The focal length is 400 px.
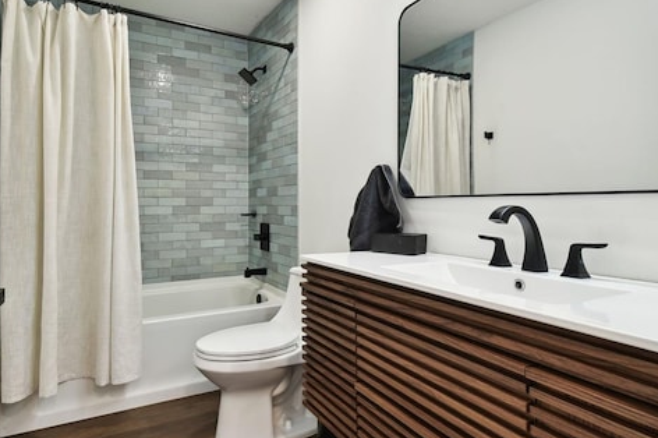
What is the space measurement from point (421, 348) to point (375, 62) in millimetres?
1361

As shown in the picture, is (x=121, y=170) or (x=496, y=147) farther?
(x=121, y=170)

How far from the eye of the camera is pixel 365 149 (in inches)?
77.6

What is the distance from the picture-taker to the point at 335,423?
1432 mm

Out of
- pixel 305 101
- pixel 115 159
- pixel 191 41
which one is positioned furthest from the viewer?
pixel 191 41

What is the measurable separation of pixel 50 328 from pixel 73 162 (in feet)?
2.74

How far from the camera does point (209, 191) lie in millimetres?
3159

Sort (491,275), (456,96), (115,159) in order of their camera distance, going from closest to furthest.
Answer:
(491,275) < (456,96) < (115,159)

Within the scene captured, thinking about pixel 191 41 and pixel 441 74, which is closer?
pixel 441 74

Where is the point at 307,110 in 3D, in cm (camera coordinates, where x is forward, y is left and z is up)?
(245, 14, 68)

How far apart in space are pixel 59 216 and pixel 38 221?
9 cm

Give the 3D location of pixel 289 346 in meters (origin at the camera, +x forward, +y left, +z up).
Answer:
(1.85, 0.19, -0.57)

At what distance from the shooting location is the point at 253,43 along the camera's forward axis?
124 inches

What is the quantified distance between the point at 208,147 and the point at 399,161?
1911 millimetres

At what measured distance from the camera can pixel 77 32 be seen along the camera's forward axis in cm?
197

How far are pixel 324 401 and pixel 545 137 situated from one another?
117 cm

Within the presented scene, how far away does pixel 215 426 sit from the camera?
200 cm

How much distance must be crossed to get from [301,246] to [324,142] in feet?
2.18

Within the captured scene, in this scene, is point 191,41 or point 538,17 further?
point 191,41

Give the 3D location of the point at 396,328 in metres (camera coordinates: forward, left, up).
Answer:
(1.14, -0.18, -0.30)

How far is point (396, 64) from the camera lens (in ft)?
5.76

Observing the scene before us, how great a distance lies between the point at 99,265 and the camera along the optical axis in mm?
2049

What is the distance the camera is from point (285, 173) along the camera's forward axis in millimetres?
2736
